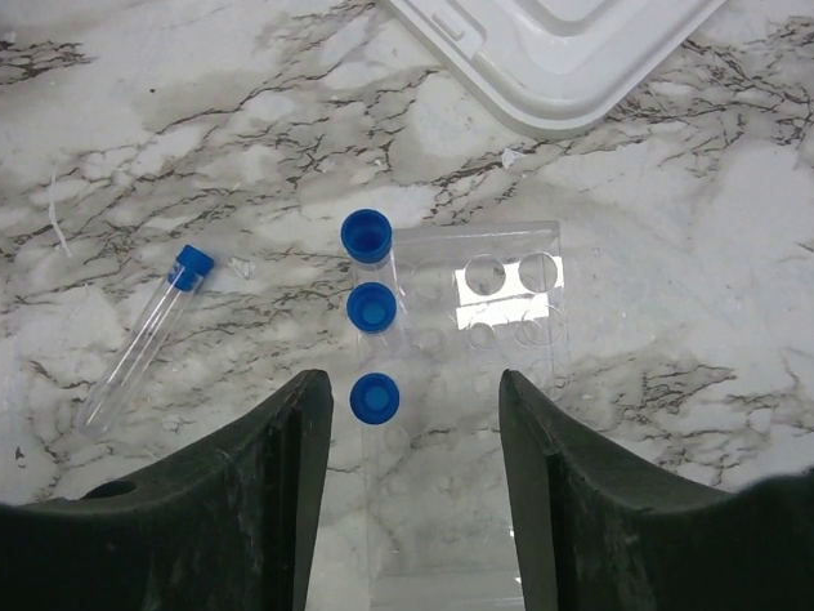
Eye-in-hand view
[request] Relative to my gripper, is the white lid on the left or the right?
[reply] Right.
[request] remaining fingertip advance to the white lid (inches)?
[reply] About 5.7in.
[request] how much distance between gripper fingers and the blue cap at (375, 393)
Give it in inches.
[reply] About 0.5in.
